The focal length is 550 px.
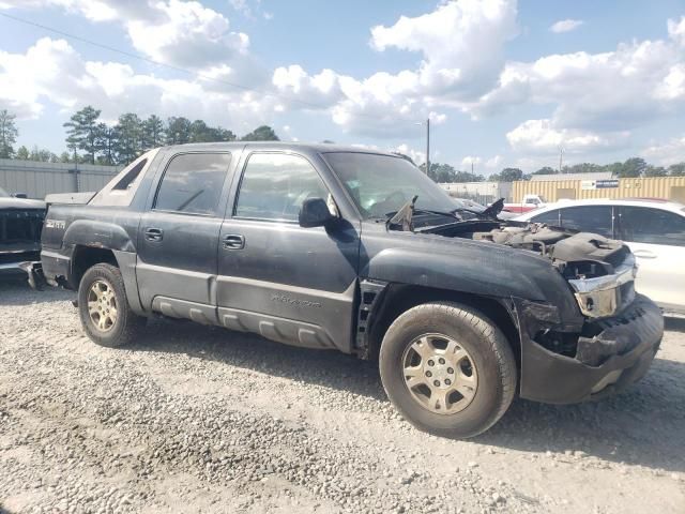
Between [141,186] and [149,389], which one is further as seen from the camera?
[141,186]

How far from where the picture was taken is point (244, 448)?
10.8 ft

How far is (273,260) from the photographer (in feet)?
13.1

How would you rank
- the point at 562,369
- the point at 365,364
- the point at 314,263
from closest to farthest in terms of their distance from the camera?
the point at 562,369
the point at 314,263
the point at 365,364

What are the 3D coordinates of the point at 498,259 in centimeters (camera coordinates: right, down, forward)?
(92, 2, 327)

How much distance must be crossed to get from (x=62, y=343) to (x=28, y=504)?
2.85 metres

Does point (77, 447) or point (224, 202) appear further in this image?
point (224, 202)

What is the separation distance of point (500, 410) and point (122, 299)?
3.44 m

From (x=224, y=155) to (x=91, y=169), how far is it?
28.9 metres

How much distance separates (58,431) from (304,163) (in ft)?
8.08

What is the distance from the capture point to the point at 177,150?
5008mm

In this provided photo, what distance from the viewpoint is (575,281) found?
3.17 m

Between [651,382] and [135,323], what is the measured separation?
4.45m

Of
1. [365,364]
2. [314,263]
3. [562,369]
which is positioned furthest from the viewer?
[365,364]

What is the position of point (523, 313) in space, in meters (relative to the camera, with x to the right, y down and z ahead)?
(1.04, 0.32, 3.17)

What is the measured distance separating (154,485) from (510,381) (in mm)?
2045

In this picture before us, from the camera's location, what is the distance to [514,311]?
3205mm

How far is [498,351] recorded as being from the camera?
3209 mm

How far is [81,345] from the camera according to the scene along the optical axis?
5234mm

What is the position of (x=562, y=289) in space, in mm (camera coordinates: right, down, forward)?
(1243, 184, 3113)

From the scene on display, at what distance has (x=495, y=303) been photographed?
3.42m

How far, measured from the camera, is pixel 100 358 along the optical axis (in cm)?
487

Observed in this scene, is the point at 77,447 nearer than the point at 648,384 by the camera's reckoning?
Yes
